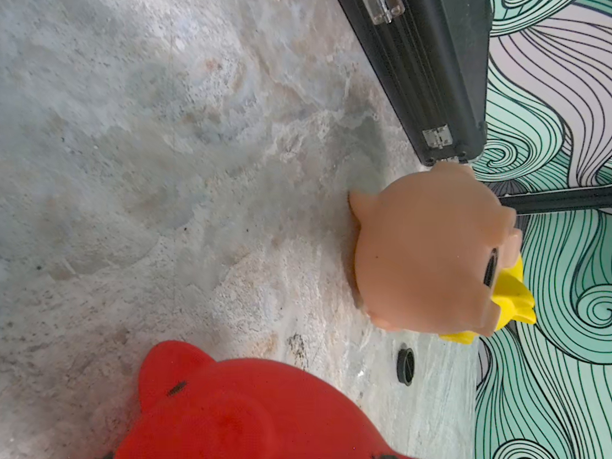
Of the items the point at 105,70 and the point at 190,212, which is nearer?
the point at 105,70

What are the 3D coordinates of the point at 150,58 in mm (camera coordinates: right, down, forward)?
(-70, -72, 161)

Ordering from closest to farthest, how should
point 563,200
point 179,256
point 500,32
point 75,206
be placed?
1. point 75,206
2. point 179,256
3. point 500,32
4. point 563,200

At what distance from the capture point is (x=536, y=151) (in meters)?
0.807

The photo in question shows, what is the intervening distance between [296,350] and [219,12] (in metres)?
0.195

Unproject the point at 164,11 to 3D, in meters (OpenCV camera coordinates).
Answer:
(-0.066, -0.094, 0.170)

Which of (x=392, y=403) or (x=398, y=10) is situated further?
(x=392, y=403)

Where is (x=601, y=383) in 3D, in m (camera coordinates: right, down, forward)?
(0.512, 0.260, 0.754)

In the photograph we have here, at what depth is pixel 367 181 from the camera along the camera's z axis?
1.169 feet

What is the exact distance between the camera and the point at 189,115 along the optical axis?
179 mm

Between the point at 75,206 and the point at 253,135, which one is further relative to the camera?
the point at 253,135

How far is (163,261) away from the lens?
0.160m

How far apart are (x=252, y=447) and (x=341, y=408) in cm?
2.9

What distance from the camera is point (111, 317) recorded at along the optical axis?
0.447 ft

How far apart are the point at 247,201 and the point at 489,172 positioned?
2.566 ft

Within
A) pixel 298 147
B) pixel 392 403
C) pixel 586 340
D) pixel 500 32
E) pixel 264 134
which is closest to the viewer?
pixel 264 134

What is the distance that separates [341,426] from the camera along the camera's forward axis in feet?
0.335

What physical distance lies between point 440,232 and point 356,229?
7.8 centimetres

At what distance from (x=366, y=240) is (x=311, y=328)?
0.263 feet

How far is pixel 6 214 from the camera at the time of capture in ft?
0.353

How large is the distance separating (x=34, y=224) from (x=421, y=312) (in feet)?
0.819

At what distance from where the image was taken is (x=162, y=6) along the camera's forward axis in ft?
0.552

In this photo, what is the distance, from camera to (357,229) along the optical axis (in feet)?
1.097
